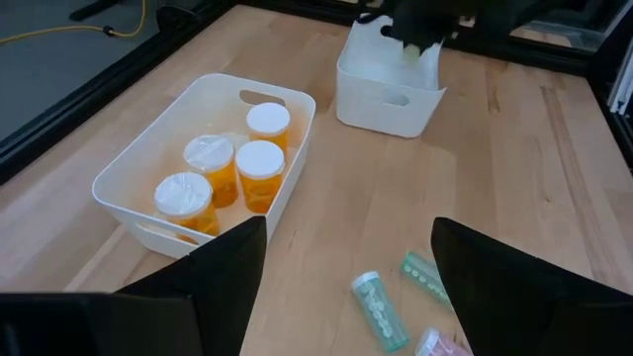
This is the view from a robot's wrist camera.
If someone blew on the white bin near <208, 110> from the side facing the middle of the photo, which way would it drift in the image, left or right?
left
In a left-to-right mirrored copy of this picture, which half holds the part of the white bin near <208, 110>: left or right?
right
